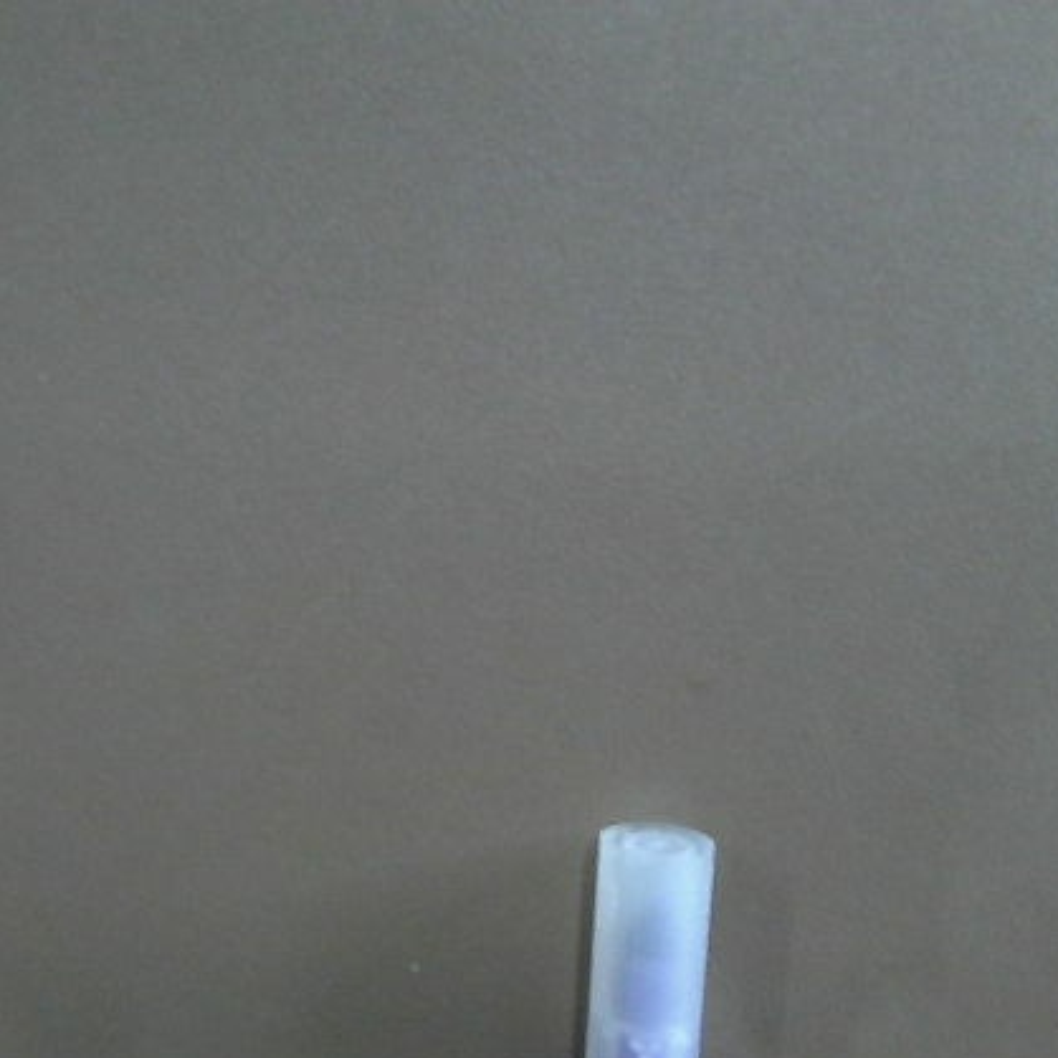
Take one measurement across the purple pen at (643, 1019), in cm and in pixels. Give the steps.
True span ≈ 1.5 cm
Endpoints: (589, 1016), (700, 1024)
Apparent span = √((700 − 589)² + (1024 − 1016)²) = 111 px
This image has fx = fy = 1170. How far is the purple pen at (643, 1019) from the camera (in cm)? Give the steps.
Depth = focal length × true span / apparent span = 1170 × 1.5 / 111 = 15.8 cm
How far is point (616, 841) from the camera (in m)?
0.161
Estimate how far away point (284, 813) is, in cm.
16.5
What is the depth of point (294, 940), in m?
0.167
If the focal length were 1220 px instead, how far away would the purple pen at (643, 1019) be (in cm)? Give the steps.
Depth = focal length × true span / apparent span = 1220 × 1.5 / 111 = 16.5 cm
